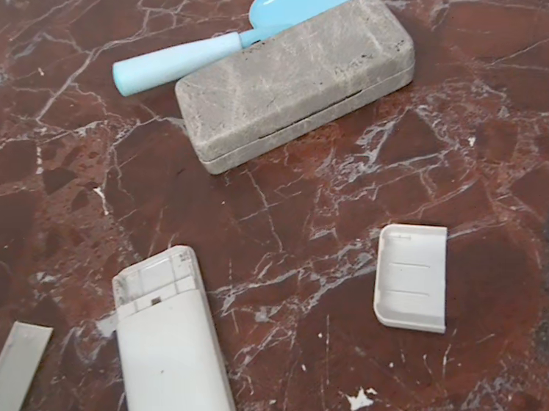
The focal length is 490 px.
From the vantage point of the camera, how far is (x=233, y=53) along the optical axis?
356mm

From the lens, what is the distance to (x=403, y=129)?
0.335 meters

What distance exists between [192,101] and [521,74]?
0.226 m

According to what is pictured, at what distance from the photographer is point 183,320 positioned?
285mm

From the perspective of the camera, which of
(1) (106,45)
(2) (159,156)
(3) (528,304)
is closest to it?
(3) (528,304)

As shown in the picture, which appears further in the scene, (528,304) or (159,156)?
(159,156)

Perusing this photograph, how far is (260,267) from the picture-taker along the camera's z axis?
31.1 centimetres

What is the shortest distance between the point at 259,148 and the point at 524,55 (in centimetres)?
19.4

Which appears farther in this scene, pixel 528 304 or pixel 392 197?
pixel 392 197

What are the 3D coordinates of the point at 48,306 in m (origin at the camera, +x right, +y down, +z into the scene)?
(-0.150, 0.062, 0.332)

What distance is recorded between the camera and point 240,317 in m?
0.298

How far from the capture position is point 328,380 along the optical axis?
27.0 centimetres

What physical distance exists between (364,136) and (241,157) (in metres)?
0.086

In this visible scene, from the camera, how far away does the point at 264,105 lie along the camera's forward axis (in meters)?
0.325

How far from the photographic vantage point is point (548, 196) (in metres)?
0.290

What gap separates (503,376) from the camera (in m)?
0.252

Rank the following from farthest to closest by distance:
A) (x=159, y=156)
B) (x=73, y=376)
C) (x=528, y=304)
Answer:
(x=159, y=156) > (x=73, y=376) > (x=528, y=304)

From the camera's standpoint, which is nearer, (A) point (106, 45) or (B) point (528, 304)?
(B) point (528, 304)

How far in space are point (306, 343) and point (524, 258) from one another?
0.128 meters

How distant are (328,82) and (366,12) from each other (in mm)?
64

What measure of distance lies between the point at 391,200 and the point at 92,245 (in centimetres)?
20.5

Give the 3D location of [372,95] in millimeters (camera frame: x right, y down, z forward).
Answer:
(68, -72, 342)

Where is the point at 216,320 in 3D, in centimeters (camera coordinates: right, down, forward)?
(-3.5, 6.4, 30.0)
